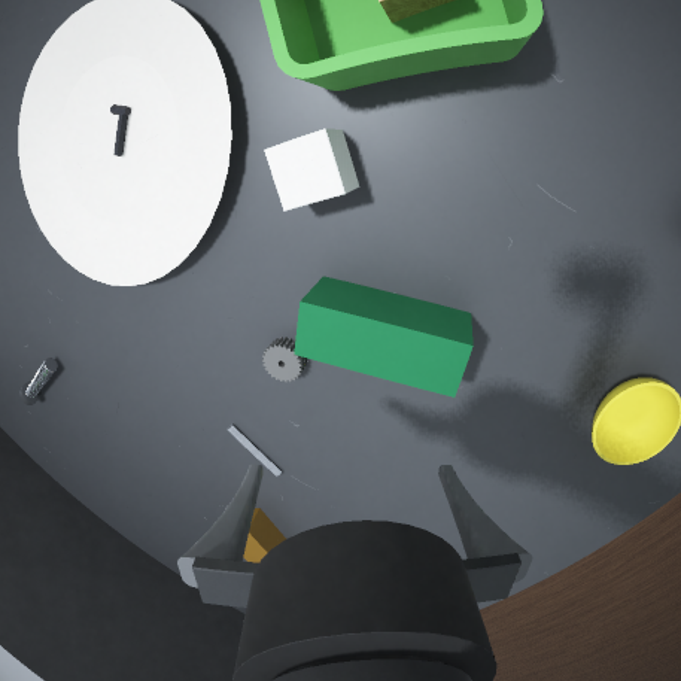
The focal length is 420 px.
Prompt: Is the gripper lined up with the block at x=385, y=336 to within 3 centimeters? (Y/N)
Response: N

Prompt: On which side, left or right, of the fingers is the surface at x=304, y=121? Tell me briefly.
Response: Aligning the TCP with the surface at x=304, y=121 requires a shift to the left.

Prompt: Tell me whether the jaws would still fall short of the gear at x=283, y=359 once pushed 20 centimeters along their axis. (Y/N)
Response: N

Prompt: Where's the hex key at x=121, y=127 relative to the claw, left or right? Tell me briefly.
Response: The lateral correction needed for the hex key at x=121, y=127 is to the left.

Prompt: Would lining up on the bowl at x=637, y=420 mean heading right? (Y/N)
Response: Y

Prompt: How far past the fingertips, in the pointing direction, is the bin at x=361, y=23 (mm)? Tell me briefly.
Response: The approach depth from the fingertips to the bin at x=361, y=23 is about 97 millimeters.

